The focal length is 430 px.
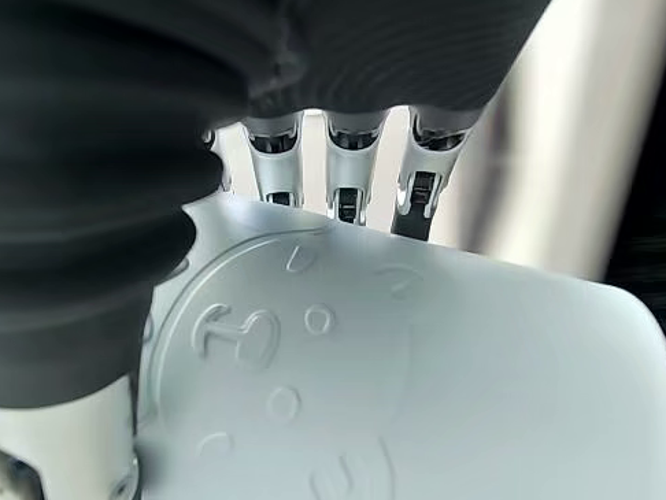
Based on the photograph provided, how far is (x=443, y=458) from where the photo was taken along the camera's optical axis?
0.09 m

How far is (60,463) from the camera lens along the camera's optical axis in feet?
0.22

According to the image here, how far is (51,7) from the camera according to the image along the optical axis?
0.139 feet

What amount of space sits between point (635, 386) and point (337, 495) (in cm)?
6.8

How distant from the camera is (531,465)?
89mm

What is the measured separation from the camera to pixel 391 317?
0.321ft

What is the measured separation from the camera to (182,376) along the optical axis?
3.70 inches

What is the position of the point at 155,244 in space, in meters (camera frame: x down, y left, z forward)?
(-0.001, 0.026, 0.062)

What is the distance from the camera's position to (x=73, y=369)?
6.1 centimetres

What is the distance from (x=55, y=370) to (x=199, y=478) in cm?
4.7

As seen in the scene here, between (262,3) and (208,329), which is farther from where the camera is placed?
(208,329)

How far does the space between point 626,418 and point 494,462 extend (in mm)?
30

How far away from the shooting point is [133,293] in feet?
0.20

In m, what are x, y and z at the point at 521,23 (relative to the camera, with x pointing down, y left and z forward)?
(-0.035, -0.030, 0.073)

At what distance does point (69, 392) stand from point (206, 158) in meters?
0.04

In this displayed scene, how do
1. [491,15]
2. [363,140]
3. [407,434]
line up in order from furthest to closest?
[363,140] → [407,434] → [491,15]

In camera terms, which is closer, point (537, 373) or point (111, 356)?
point (111, 356)
